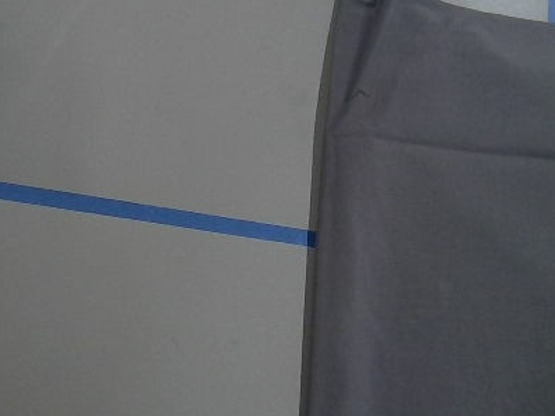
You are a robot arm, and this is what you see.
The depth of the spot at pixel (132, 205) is 37.7 centimeters.
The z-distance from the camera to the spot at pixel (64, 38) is 38.7 centimeters.
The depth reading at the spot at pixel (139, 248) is 37.4 centimeters.
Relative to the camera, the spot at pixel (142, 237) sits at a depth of 37.5 centimeters.
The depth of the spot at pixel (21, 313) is 35.4 centimeters.
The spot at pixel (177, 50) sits 40.0 centimeters from the camera.
